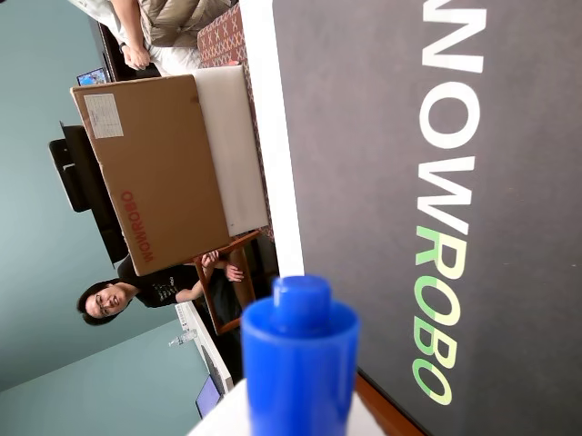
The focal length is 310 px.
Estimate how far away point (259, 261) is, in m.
2.907
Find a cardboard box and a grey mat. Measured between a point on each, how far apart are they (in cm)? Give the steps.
Cardboard box: at (150, 173), depth ≈ 66.3 cm
Grey mat: at (364, 136), depth ≈ 25.6 cm
Difference across the image ≈ 35.4 cm
Depth difference = 66.3 − 25.6 = 40.7 cm
Straight-line distance = √(difference across the image² + depth difference²) = √(35.4² + 40.7²) = 53.9 cm
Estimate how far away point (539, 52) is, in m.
0.142
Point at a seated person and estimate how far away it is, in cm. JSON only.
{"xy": [137, 291], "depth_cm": 192.2}
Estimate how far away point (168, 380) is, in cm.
273.4
